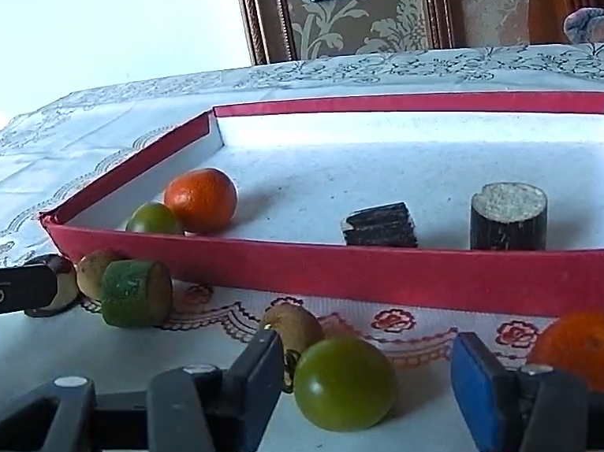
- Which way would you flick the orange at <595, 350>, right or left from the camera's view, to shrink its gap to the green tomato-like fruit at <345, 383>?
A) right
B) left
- B)
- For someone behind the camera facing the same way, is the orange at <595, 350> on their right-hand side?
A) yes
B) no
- A)
